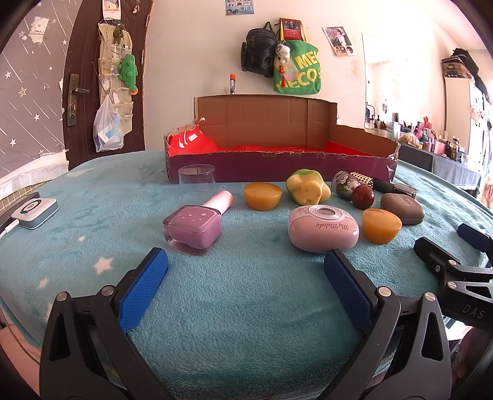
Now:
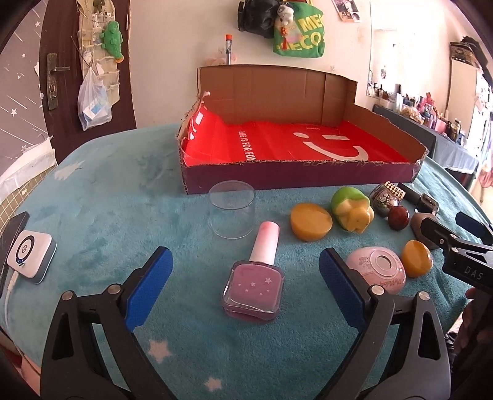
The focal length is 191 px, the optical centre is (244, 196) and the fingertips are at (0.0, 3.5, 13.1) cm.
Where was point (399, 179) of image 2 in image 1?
[374, 175]
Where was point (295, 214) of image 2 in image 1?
[248, 187]
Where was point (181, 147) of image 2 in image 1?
[166, 142]
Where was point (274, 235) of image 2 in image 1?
[224, 197]
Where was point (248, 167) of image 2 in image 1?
[216, 157]
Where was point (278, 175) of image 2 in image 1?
[242, 166]
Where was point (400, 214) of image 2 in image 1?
[363, 193]
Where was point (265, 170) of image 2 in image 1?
[230, 160]
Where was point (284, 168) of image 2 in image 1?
[246, 158]
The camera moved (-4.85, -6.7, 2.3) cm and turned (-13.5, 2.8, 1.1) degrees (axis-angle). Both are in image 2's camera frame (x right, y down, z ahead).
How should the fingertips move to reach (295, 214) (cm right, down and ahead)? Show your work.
Same point in image 1: (248, 187)
Lens distortion: small
With the camera's turn undone = (248, 187) rotated by (13.5, -2.8, -1.1) degrees = (238, 141)
Disparity in y = 141 - 214 = -73 px
Pixels from centre = 141 - 196 = -55 px
Depth = (focal length * move down - pixels from centre * move ahead) / disparity = (191 * (-6.7) - (-55) * 2.3) / (-73) = (-1279.7 - (-126.5)) / (-73) = -1153.2 / (-73) = 15.8 cm
Right of the camera = (x - centre x) * depth / focal length = (295 - 244) * 15.8 / 191 = 4.2 cm
Down from the camera = (y - centre y) * depth / focal length = (214 - 196) * 15.8 / 191 = 1.5 cm
From the fingertips = (right, down, depth) - fingertips = (4.2, 1.5, 15.8) - (0.0, 3.5, 13.1) = (4.2, -2.0, 2.7) cm
Between the fingers? no
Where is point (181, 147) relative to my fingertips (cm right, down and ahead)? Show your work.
Same point in image 1: (166, 142)
Lens distortion: too large to triangulate
Depth by eye: about 16.2 cm
Right of the camera: about -5.8 cm
Down from the camera: about -4.5 cm
From the fingertips = (right, down, depth) - fingertips = (-5.8, -4.5, 16.2) - (0.0, 3.5, 13.1) = (-5.8, -8.0, 3.1) cm
Between the fingers? no
